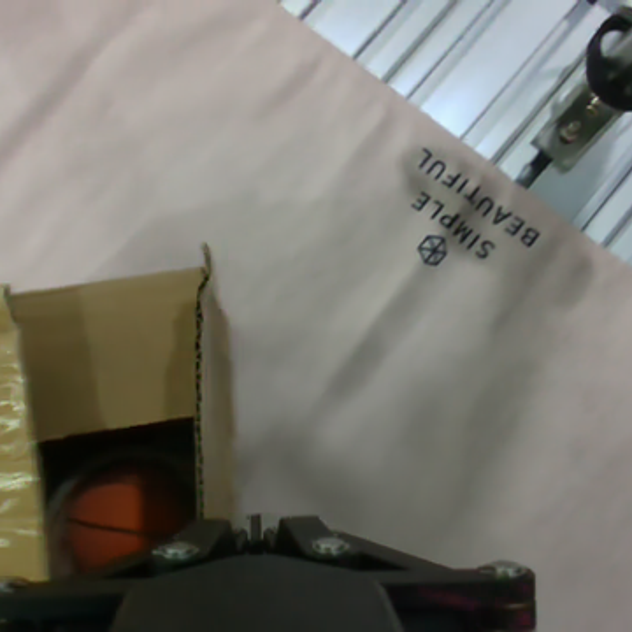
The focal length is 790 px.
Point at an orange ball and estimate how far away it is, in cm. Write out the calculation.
Location: (129, 506)
Edge pixels: (68, 531), (182, 488)
Apparent size = √((182 − 68)² + (531 − 488)²) = 122 px
True size ≈ 5.5 cm
Depth = focal length × true size ÷ apparent size = 790 × 5.5 ÷ 122 = 35.6 cm
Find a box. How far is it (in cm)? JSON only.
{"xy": [93, 362], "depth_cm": 30.3}
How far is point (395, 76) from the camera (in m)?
0.469
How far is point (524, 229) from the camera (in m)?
0.456
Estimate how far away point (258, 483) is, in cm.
43.3
